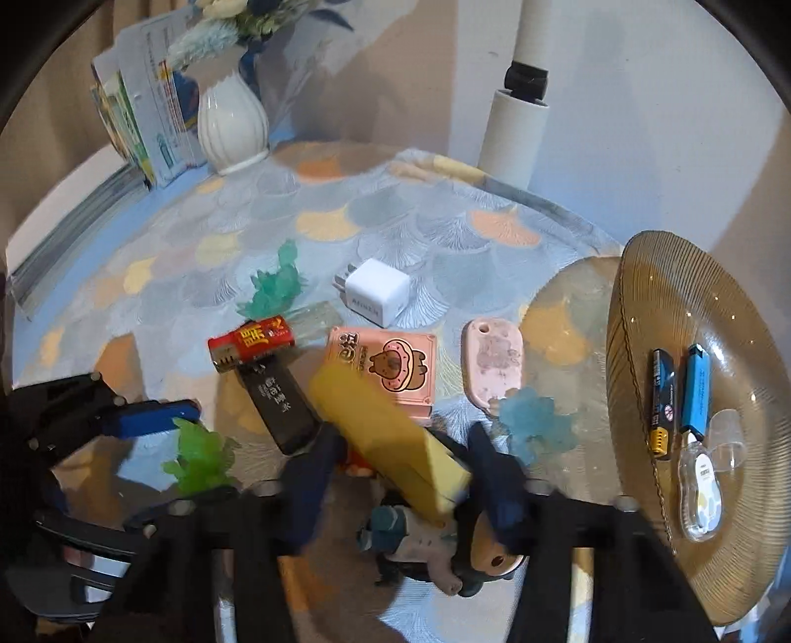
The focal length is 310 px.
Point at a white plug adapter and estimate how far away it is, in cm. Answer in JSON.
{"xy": [377, 289], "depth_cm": 16.2}
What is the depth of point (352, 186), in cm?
24.9
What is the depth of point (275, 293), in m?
0.156
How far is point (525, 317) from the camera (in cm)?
18.2
